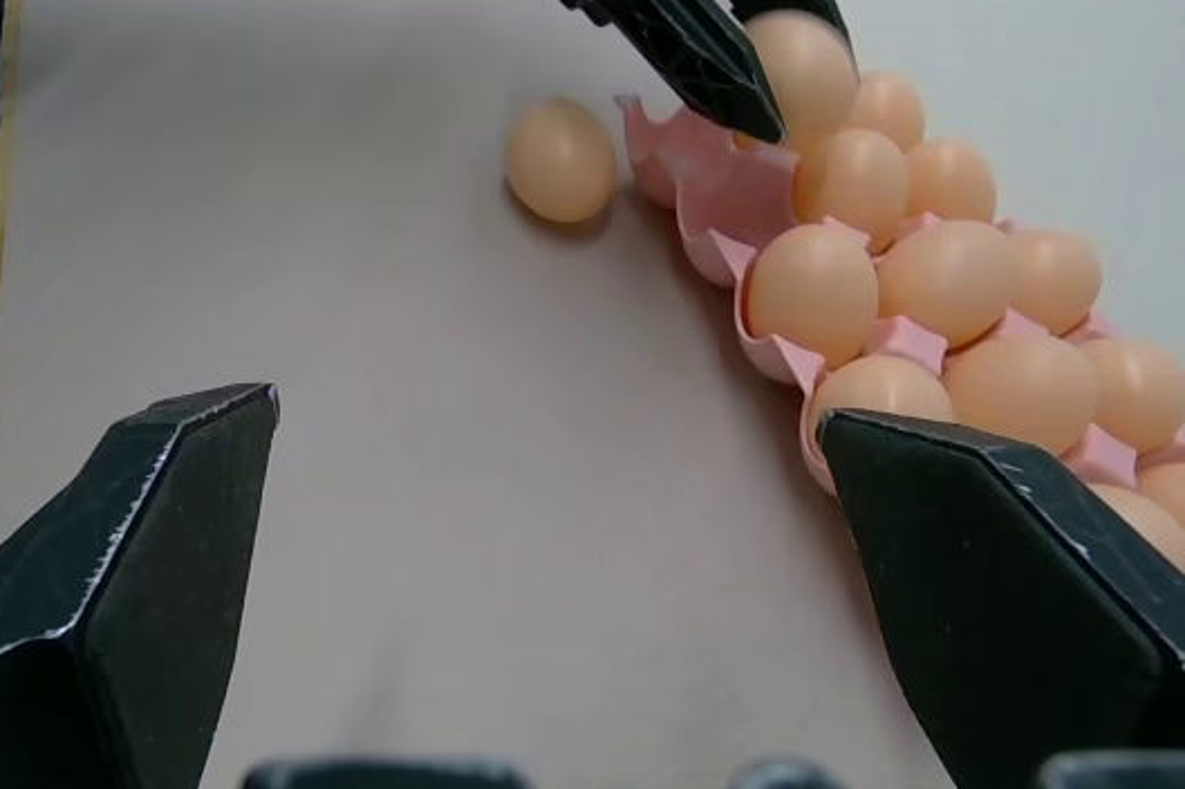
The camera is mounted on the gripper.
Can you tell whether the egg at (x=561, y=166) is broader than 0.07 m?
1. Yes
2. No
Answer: 2
